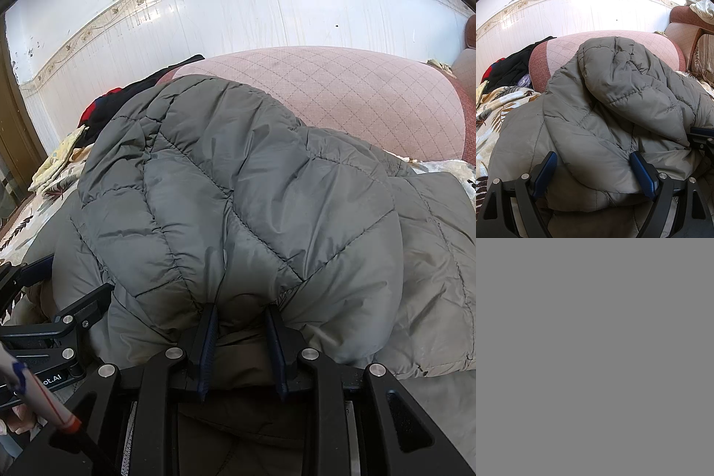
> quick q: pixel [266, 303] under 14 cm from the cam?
yes
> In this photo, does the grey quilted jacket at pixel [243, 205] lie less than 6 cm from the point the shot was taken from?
no
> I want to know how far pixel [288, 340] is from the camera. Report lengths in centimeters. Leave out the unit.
8.0
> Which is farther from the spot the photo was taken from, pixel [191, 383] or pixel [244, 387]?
pixel [244, 387]
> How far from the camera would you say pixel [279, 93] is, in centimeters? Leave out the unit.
33.3
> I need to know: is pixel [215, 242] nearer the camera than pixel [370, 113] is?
yes
